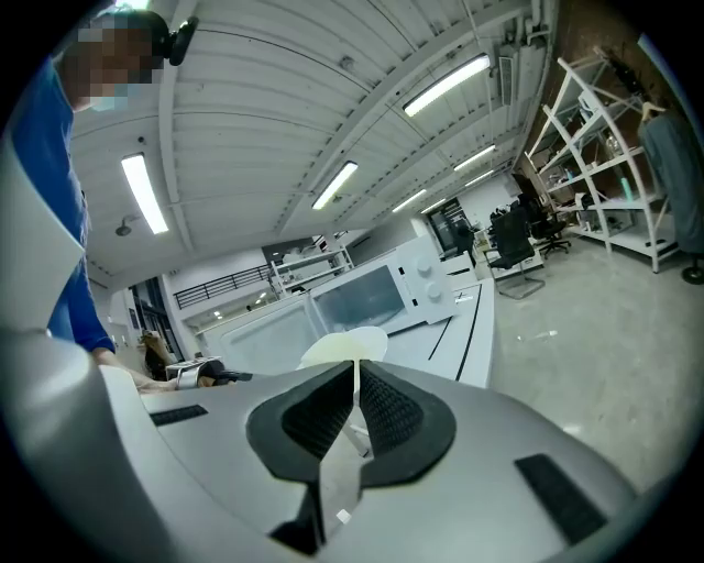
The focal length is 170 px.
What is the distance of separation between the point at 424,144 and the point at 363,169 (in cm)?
139.4

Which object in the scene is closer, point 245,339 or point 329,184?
point 245,339

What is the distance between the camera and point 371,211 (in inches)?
175.13

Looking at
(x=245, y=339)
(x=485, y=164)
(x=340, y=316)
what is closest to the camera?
(x=245, y=339)

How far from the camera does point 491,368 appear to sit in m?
0.214

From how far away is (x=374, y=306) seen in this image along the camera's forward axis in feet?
1.837

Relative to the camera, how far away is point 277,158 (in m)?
1.844

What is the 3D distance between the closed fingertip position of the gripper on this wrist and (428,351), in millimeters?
328

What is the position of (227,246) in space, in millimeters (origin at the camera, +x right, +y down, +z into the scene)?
(-2642, -688, 2914)

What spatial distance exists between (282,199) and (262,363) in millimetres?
3197

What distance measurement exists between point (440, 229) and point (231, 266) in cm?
586.3

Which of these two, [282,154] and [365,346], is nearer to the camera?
[365,346]

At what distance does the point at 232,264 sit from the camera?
3921 mm

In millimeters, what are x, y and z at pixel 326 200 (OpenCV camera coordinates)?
(-524, -1457, 2852)

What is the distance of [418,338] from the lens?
1.429 feet

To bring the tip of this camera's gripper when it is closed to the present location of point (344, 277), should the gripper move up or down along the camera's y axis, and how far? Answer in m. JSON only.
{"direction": "up", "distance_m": 0.061}

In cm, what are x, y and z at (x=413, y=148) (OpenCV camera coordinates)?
(118.7, -267.4, 276.5)

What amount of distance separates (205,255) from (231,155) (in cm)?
214.5

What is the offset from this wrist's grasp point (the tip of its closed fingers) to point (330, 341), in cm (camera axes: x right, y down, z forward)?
(-2.6, 3.0, 10.8)

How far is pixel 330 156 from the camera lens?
2034mm

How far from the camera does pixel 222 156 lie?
1344mm

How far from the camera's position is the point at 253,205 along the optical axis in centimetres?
250.7

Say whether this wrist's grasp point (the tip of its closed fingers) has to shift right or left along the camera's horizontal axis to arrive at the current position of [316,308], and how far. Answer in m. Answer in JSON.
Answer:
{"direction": "left", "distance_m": 0.128}

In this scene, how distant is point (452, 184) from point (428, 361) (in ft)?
17.159

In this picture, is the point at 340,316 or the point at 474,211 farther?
the point at 474,211

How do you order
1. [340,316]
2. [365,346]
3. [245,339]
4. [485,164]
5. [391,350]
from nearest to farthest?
[365,346], [245,339], [391,350], [340,316], [485,164]

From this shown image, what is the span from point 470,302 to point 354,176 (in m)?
3.449
